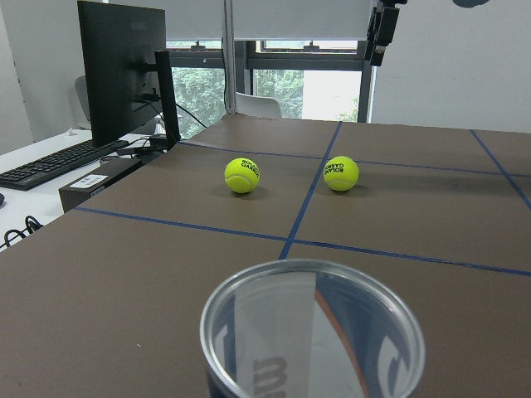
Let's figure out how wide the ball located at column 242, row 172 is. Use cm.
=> roughly 6.7 centimeters
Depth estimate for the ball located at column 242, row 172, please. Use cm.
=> roughly 72.4 centimeters
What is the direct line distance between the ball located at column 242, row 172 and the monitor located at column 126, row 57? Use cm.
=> roughly 51.5 centimeters
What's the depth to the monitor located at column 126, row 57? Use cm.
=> roughly 98.7 centimeters
